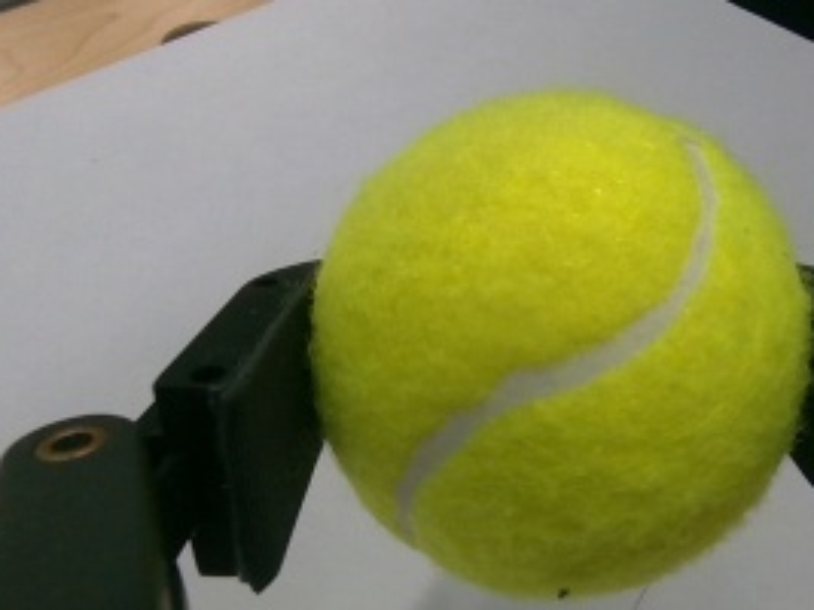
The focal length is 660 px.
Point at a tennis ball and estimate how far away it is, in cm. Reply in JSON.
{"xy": [562, 303], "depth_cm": 7.3}
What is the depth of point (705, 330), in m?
0.075
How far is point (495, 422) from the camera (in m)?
0.076
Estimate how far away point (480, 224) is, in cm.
7.5
